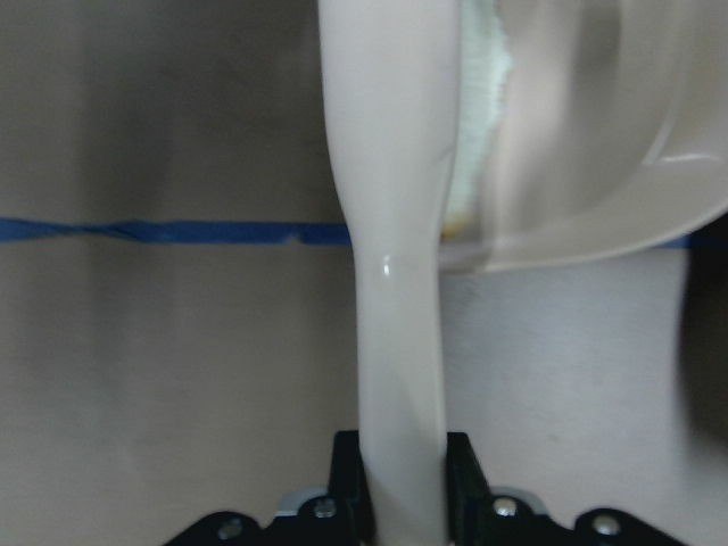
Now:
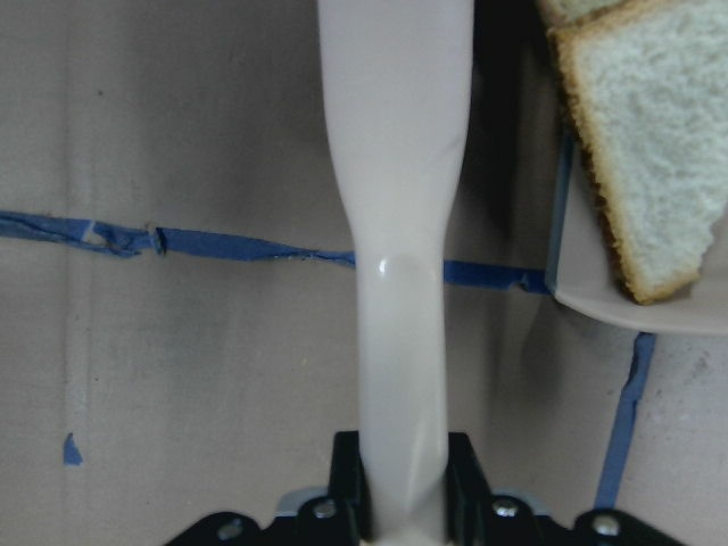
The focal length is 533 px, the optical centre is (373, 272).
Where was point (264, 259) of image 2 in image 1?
[26, 246]
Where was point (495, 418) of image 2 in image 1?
[302, 376]
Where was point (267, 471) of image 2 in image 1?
[69, 476]
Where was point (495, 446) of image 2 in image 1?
[308, 405]
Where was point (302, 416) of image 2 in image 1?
[97, 409]
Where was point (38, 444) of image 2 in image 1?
out of view
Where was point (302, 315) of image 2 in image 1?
[78, 299]
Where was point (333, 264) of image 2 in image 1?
[104, 241]
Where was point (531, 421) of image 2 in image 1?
[338, 373]
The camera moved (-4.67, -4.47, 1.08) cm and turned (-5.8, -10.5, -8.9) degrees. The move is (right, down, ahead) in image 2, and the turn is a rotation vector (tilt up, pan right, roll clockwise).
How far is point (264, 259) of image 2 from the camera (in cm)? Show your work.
Same point in image 1: (26, 246)
Lens distortion: small
Without the rotation = (26, 246) rotated by (5.8, 10.5, 8.9) degrees = (159, 154)
Shift in x = 159 - 264 = -105 px
Pixels from centre = 159 - 373 = -214 px
Depth = (focal length × move right - pixels from centre × move ahead) / shift = (533 × (-4.67) - (-214) × 1.08) / (-105) = (-2489.11 - (-231.12)) / (-105) = -2257.99 / (-105) = 21.5 cm
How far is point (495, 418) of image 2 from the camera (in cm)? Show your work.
Same point in image 1: (302, 376)
Lens distortion: small
Without the rotation = (302, 376) rotated by (5.8, 10.5, 8.9) degrees = (389, 316)
Shift in x = 389 - 495 = -106 px
Pixels from centre = 389 - 373 = 16 px
Depth = (focal length × move right - pixels from centre × move ahead) / shift = (533 × (-4.67) - 16 × 1.08) / (-106) = (-2489.11 - 17.28) / (-106) = -2506.39 / (-106) = 23.6 cm
